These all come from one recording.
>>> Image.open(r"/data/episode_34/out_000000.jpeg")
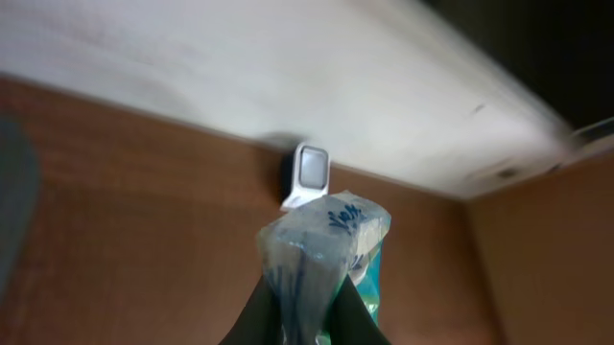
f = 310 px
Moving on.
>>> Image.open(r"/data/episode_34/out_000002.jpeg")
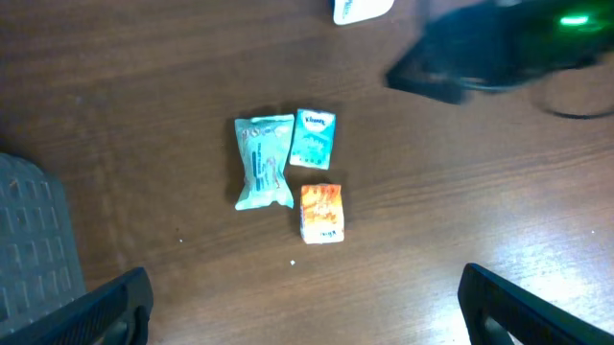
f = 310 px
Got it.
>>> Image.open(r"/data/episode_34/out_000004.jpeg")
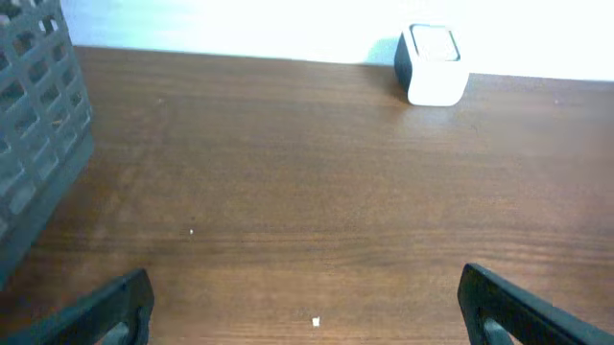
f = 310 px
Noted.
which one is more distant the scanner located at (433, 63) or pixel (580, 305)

scanner located at (433, 63)

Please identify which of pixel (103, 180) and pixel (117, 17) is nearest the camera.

pixel (103, 180)

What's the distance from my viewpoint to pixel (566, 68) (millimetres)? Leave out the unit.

605

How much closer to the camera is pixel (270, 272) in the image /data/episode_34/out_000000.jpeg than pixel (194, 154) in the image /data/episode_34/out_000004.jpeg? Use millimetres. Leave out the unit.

281

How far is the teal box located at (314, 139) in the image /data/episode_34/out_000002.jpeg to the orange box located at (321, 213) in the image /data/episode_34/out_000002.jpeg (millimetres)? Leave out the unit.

97

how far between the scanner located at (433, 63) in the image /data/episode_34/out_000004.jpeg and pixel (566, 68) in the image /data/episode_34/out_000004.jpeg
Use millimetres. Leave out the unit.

357

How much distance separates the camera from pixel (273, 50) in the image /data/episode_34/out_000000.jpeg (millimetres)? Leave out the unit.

447

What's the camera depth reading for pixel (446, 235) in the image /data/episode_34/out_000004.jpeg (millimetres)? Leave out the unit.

310

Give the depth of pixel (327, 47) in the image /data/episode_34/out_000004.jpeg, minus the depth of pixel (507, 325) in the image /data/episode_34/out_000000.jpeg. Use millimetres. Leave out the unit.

-458

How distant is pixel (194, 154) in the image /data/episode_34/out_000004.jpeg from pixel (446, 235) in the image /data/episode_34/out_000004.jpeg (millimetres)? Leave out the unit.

290

